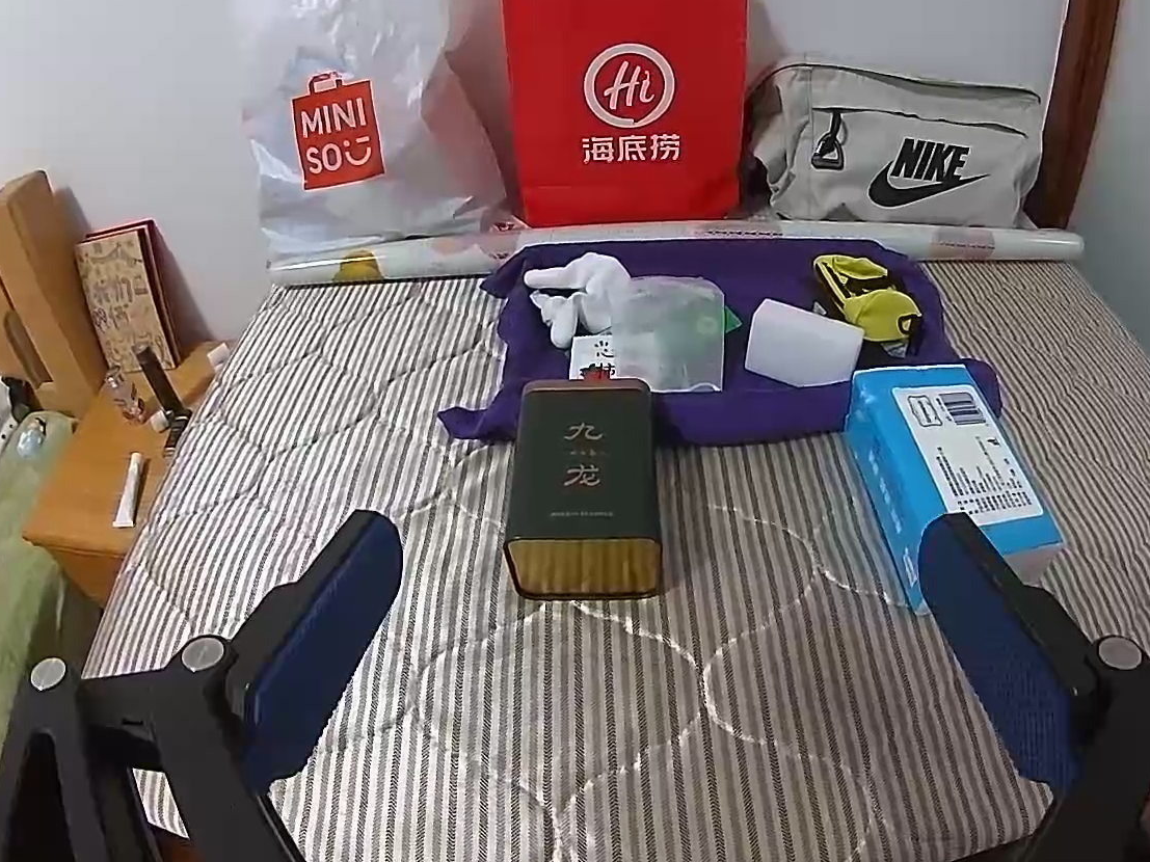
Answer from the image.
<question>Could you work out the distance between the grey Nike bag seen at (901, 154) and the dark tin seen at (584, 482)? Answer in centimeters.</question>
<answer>47.7</answer>
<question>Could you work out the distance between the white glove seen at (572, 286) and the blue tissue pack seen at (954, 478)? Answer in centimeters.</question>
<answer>31.7</answer>
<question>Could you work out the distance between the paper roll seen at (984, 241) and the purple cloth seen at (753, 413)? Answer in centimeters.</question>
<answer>38.3</answer>
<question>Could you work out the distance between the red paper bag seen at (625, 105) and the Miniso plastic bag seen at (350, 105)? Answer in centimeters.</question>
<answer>25.7</answer>
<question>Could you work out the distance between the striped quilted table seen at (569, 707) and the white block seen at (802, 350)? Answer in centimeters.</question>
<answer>28.5</answer>
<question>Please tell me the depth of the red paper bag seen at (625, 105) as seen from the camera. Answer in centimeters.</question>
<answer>57.9</answer>
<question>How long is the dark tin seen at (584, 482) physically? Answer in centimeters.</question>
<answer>13.0</answer>
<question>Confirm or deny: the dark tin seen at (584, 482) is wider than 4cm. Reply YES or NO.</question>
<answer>YES</answer>
